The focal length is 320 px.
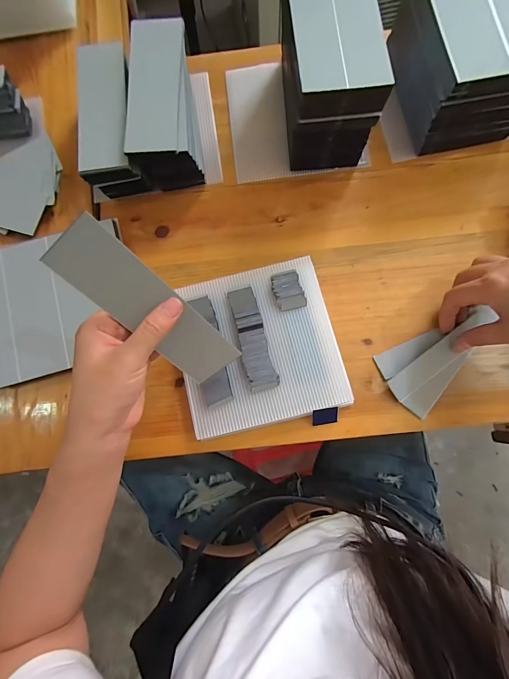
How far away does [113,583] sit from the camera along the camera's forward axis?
1.06 meters

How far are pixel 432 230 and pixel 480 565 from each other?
1.08 metres

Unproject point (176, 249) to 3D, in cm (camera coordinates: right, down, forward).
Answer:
(-9.0, -10.4, 37.1)

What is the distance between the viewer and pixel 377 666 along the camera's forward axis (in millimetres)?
188

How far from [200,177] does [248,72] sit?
16.5cm

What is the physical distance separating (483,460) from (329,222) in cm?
106.2

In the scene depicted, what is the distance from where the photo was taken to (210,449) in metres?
0.33

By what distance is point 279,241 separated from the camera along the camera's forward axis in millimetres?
371

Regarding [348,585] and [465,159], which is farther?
[465,159]

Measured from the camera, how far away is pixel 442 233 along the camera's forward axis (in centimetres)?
36.8

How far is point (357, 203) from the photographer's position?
376 mm

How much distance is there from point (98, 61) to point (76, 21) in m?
0.15

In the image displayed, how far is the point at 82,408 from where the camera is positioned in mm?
229

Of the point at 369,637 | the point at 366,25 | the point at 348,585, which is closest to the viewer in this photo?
the point at 369,637

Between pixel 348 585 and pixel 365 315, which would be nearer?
pixel 348 585

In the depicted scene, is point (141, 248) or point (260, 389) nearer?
point (260, 389)

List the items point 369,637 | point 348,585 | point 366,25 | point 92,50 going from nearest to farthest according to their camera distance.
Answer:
point 369,637
point 348,585
point 366,25
point 92,50

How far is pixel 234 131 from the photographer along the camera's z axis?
395 mm

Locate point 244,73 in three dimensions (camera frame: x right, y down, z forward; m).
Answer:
(-0.012, -0.334, 0.405)

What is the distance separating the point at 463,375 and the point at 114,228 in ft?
1.36

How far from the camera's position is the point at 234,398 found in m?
0.32

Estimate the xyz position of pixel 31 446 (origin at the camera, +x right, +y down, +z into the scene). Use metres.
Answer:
(-0.234, 0.112, 0.338)

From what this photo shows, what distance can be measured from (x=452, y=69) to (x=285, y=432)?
0.37 metres
